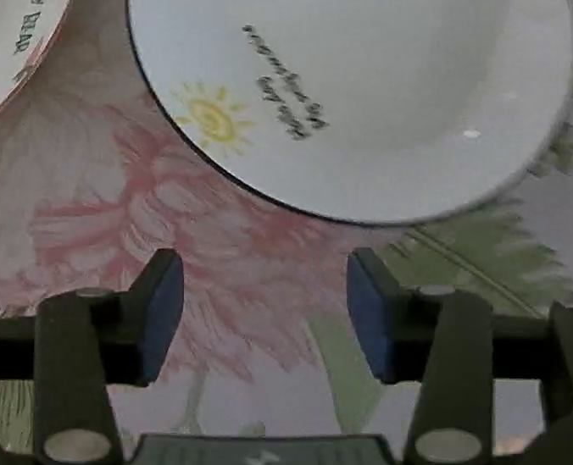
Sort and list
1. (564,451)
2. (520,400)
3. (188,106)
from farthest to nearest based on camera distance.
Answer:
(520,400) > (188,106) > (564,451)

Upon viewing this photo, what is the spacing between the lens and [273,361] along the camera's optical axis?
0.260 metres

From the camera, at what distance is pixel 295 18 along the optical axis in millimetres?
267

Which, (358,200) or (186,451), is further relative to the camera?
(358,200)

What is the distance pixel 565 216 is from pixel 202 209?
170 millimetres

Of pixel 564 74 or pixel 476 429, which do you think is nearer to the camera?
pixel 476 429

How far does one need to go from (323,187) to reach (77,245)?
0.106 m

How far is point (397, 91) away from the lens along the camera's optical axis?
26.4cm

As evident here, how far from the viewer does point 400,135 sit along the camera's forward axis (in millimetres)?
257

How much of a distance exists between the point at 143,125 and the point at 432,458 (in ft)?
0.759

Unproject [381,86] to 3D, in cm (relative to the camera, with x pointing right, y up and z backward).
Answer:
(4.1, 6.2, -26.4)

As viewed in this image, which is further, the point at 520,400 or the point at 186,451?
the point at 520,400

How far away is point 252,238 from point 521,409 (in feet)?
0.476

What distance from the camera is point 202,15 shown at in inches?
9.98

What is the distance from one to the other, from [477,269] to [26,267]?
196 mm

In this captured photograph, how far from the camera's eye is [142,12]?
23.6cm

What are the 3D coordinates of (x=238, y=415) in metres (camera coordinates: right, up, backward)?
(-0.019, -0.077, -0.255)

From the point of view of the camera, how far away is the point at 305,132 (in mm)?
252

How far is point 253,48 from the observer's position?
0.855 feet

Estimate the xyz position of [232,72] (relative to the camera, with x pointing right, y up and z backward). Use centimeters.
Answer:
(-2.2, 6.5, -25.3)

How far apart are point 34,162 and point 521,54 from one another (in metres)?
0.223

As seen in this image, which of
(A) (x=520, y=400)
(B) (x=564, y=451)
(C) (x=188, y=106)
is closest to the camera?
(B) (x=564, y=451)

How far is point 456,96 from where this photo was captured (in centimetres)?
26.3
